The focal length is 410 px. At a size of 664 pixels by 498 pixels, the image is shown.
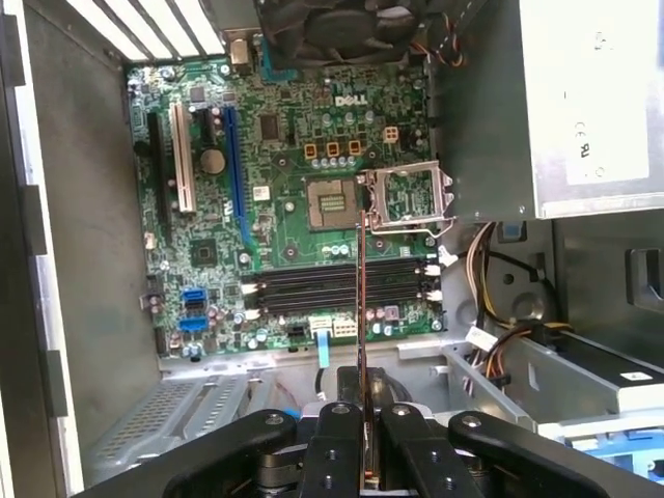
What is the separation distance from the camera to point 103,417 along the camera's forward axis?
260 mm

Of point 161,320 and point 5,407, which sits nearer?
point 5,407

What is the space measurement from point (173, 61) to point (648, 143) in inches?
12.99

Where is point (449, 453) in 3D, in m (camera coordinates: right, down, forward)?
(0.026, 0.044, 0.090)

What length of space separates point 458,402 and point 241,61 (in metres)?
0.32

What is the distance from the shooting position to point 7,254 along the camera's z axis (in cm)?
18.0

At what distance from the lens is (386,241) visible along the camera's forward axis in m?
0.35

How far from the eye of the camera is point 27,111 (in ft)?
0.61

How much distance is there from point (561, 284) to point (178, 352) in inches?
13.16

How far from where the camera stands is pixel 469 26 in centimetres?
25.8

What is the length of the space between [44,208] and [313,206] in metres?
0.19

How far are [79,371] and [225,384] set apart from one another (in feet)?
0.37

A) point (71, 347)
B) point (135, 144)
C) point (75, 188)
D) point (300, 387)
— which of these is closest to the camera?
point (71, 347)

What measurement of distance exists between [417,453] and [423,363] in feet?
0.95

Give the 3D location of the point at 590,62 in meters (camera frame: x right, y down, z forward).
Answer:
(0.129, -0.096, 0.203)

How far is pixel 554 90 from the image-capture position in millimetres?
203

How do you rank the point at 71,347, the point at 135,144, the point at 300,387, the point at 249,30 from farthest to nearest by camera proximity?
the point at 300,387 > the point at 135,144 > the point at 249,30 > the point at 71,347

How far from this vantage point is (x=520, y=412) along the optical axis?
0.22 metres

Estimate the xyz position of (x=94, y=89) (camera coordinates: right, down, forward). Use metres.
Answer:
(-0.170, -0.117, 0.290)

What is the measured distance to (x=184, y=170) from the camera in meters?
0.32

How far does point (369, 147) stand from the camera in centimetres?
34.1

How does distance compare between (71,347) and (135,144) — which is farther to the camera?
(135,144)

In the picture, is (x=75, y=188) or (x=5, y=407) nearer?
(x=5, y=407)
